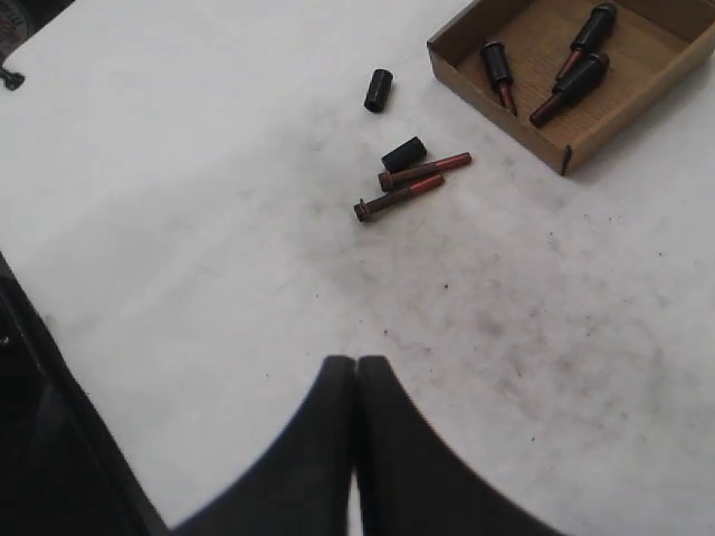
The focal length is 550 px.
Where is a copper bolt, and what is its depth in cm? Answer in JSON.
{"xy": [391, 181], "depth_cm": 42.7}
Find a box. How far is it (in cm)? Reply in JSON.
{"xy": [661, 39], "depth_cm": 42.7}
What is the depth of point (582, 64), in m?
0.421
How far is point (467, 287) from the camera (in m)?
0.392
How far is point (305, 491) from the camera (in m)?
0.068
